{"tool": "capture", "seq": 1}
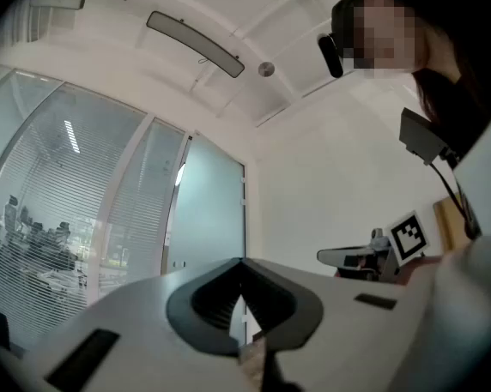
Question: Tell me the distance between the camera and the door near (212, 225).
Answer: 1.29 m

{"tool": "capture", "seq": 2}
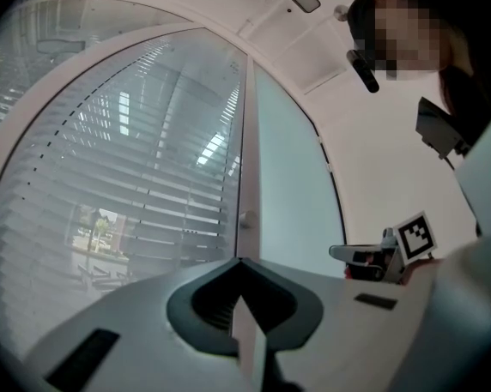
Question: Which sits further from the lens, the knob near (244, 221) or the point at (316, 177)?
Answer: the point at (316, 177)

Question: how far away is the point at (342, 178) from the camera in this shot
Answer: 1.17 m

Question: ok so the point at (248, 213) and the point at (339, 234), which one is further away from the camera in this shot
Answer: the point at (339, 234)

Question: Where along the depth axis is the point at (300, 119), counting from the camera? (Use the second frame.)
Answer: 0.95 m

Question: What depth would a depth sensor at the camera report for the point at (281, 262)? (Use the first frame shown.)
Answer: 1.45 m

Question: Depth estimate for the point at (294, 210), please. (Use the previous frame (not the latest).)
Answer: 1.57 m

